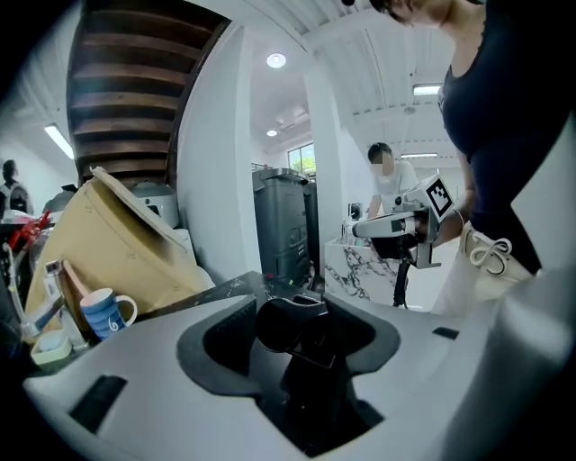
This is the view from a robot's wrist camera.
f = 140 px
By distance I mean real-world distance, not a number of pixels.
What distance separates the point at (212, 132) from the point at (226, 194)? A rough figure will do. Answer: 19 inches.
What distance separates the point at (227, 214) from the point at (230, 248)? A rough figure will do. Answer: 8 inches.
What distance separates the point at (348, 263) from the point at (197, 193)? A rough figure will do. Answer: 50 inches.
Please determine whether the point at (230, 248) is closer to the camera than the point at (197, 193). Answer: Yep.
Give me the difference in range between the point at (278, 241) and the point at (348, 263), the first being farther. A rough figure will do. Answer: 5 inches.
